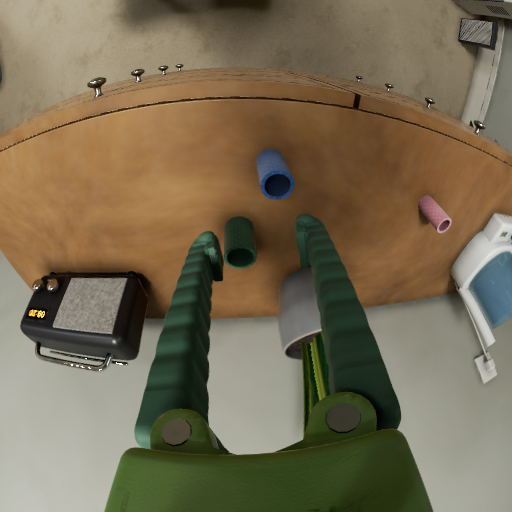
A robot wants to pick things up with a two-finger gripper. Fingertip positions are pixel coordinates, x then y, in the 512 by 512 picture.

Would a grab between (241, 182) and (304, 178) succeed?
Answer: Yes

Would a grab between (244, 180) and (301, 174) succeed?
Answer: Yes

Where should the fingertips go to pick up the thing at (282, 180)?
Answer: [[249, 180], [297, 166]]

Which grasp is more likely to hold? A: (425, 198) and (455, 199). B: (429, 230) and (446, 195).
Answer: B

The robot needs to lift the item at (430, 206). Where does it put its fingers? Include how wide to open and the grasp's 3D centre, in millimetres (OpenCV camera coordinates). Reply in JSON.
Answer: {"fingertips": [[423, 224], [444, 202]], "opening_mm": 54, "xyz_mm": [296, -70, 318]}

